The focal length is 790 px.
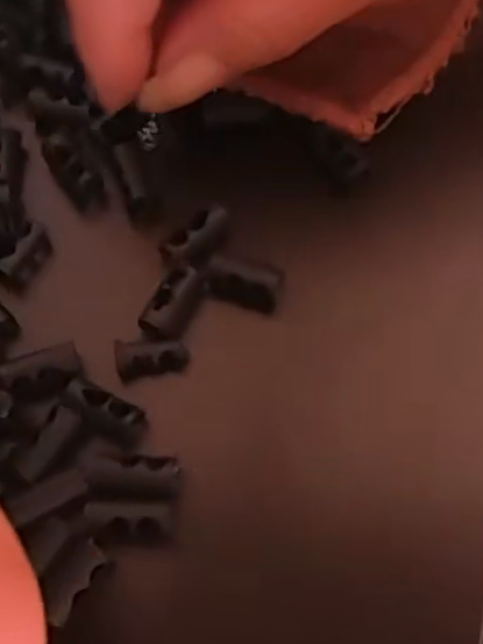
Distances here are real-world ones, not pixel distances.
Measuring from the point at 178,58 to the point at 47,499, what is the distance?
0.339 feet

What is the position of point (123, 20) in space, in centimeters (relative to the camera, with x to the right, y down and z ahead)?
(-2.5, -6.3, 16.7)

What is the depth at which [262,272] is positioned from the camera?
194mm

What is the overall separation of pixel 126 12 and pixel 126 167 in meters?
0.046

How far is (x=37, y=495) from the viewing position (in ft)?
0.564

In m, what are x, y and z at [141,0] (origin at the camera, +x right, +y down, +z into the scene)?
(-0.021, -0.066, 0.163)

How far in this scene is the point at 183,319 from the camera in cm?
19.1

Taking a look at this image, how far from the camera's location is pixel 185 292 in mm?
191

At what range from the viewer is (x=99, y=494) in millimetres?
172

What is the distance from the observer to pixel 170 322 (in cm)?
18.9

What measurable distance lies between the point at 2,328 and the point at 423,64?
0.131m

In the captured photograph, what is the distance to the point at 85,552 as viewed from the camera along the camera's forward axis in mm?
167

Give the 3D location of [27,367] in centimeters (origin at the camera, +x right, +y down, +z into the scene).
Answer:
(-5.0, 1.1, 18.3)

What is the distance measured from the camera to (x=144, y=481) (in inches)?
6.78

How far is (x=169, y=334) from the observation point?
18.9 cm
